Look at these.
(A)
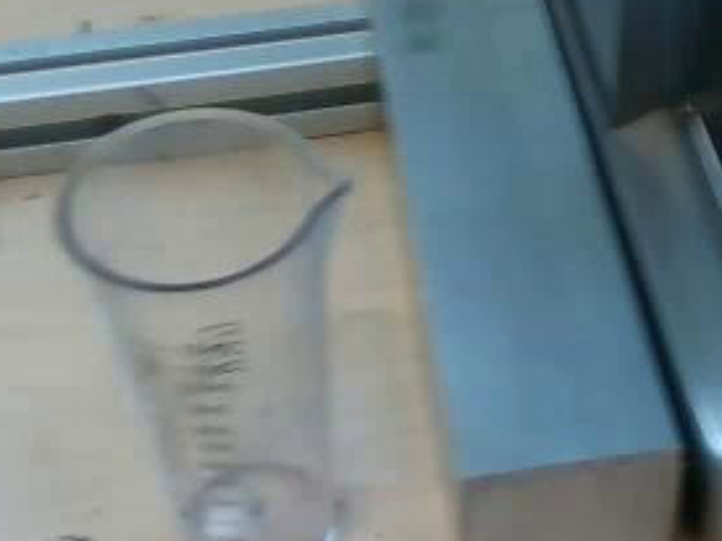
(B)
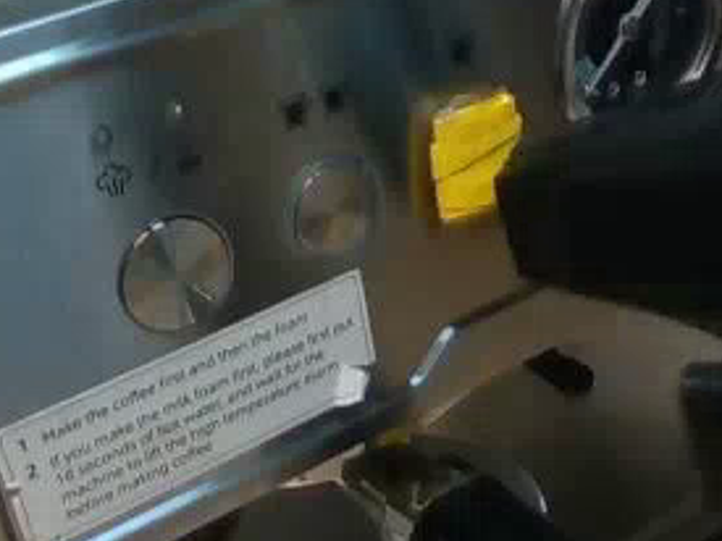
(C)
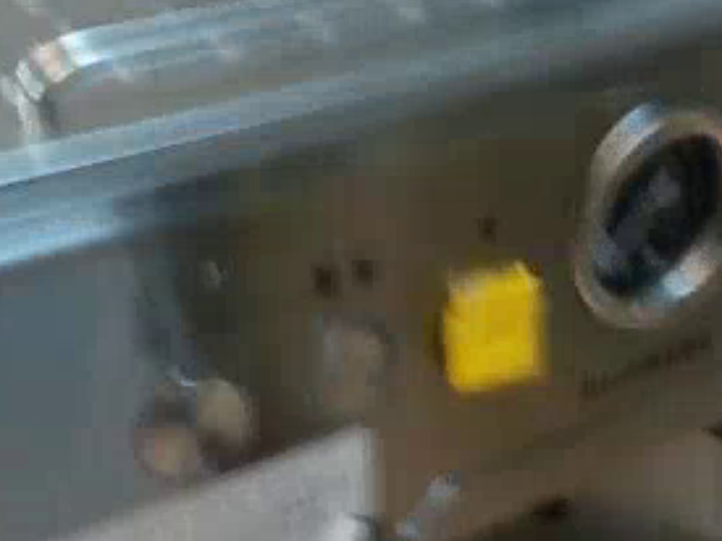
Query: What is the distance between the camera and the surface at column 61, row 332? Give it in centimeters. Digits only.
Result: 23.9
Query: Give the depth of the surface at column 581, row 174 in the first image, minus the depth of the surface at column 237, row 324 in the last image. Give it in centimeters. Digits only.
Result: 15.8
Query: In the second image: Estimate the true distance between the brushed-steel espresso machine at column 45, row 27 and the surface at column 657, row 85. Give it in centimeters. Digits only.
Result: 13.0
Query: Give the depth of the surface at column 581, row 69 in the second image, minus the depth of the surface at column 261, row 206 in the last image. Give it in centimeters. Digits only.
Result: 4.7
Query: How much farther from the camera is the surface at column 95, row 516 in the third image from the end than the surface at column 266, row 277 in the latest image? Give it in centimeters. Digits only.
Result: 15.6
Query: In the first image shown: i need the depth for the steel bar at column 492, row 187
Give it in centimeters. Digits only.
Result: 41.5
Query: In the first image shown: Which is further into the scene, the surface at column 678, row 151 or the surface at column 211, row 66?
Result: surface at column 211, row 66
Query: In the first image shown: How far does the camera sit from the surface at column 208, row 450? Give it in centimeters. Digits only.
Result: 35.1
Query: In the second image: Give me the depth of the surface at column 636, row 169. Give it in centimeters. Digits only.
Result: 25.9
